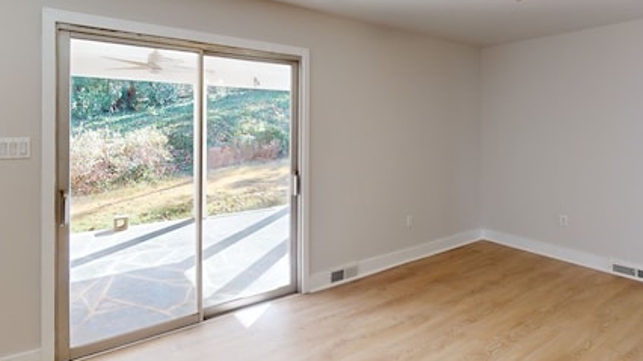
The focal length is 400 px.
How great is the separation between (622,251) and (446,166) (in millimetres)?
1794

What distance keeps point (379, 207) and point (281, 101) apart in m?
1.56

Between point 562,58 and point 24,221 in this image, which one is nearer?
point 24,221

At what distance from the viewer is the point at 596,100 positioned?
14.7 feet

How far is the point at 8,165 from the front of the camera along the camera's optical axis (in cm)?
204

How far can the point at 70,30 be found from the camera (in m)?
2.21

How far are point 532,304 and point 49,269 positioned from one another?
3574mm

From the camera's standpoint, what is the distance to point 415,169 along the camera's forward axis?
4598 millimetres

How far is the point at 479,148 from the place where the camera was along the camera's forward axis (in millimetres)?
5451

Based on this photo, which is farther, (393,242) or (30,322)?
(393,242)

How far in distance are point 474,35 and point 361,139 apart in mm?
1848

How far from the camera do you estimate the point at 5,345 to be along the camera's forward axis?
6.87 feet

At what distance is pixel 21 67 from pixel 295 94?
2.02 meters

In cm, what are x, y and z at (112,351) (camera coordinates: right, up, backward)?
(-135, -110, -249)

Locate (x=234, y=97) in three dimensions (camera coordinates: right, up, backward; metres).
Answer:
(-0.69, 0.65, -3.08)

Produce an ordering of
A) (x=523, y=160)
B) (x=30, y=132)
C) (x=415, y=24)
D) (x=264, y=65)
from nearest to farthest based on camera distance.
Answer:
(x=30, y=132) < (x=264, y=65) < (x=415, y=24) < (x=523, y=160)

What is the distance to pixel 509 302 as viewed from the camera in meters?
3.57

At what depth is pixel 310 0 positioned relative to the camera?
126 inches

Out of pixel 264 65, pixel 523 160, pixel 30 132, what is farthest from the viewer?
pixel 523 160

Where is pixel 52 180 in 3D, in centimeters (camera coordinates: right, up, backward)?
(-158, 0, -217)

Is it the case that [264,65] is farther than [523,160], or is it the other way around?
[523,160]

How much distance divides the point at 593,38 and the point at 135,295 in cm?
492

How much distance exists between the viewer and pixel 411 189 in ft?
15.0
